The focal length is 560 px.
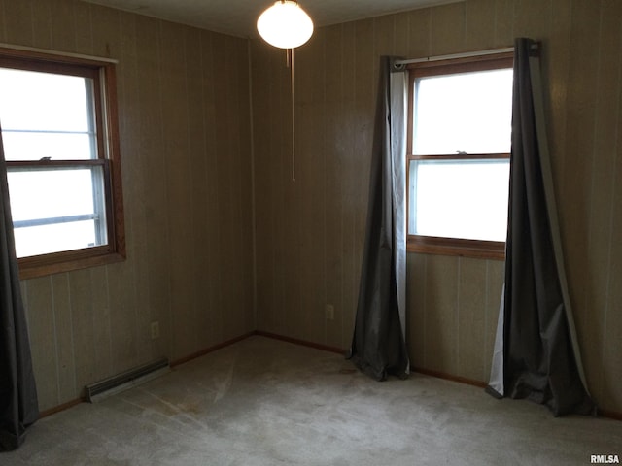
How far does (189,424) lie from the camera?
122 inches

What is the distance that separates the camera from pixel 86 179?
3432mm

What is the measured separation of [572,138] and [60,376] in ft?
10.6

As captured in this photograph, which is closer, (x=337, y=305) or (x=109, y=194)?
(x=109, y=194)

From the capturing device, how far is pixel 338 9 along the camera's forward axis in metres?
3.53

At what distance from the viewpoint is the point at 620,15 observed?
2.92 meters

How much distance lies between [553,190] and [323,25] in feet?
6.31

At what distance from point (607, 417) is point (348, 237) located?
1.93 meters

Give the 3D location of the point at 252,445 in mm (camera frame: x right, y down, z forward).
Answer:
(-301, 1088, 2879)

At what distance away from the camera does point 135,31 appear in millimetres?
3553

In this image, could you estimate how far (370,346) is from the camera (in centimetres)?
377

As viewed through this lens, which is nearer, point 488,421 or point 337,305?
point 488,421

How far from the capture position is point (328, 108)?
4.01 meters

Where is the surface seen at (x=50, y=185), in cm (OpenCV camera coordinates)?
(-151, -27, 325)

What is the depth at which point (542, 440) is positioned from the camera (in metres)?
2.89

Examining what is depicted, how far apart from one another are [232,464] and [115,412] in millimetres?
957

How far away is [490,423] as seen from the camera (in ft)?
10.1

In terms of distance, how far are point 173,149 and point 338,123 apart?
1165 mm

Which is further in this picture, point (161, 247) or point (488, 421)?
point (161, 247)

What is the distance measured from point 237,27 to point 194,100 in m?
0.60

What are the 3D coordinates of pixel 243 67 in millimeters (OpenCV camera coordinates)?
(-522, -1280, 4340)
